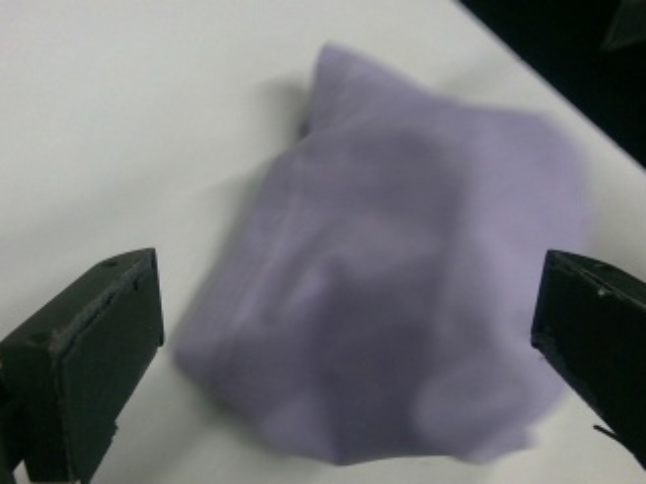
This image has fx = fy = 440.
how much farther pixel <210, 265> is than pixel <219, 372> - 2.4 centimetres
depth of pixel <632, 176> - 41.2 centimetres
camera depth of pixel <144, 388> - 14.2 centimetres
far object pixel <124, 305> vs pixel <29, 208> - pixel <29, 208>
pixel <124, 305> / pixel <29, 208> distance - 11.0 centimetres
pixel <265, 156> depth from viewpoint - 22.0 centimetres
